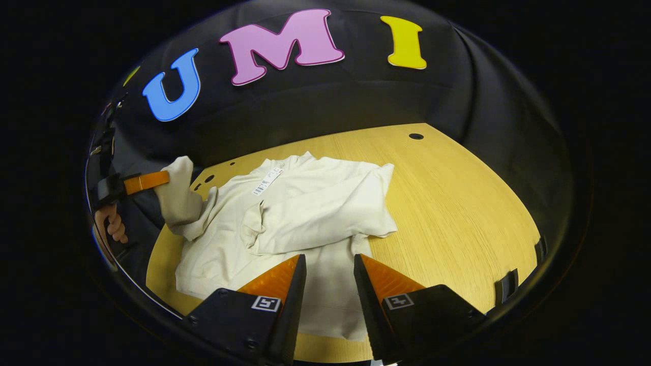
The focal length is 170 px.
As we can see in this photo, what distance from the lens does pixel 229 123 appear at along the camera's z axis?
494 mm

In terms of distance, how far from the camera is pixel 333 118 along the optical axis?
0.563 meters

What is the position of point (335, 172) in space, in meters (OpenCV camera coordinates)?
(0.024, -0.042, 0.417)

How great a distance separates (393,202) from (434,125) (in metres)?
0.586

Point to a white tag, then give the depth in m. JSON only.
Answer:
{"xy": [267, 182], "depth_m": 0.448}

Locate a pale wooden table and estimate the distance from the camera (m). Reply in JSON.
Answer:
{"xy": [457, 203], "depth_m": 0.254}

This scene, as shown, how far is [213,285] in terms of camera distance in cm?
18.9

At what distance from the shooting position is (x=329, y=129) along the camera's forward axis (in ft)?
1.992

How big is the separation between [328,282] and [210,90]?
0.679 meters

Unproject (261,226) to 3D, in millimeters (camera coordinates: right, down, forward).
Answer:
(-127, 88, 292)

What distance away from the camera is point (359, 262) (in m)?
0.130

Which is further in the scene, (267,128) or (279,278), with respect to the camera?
(267,128)

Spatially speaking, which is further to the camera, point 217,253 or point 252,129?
point 252,129

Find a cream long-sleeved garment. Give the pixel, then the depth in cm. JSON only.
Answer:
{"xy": [284, 219], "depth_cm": 31.8}

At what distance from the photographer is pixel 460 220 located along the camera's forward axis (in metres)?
0.224

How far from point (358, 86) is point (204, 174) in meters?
0.802

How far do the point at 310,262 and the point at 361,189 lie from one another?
161 mm

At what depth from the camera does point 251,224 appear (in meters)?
0.288

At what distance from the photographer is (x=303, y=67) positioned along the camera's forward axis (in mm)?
372

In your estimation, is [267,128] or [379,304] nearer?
[379,304]
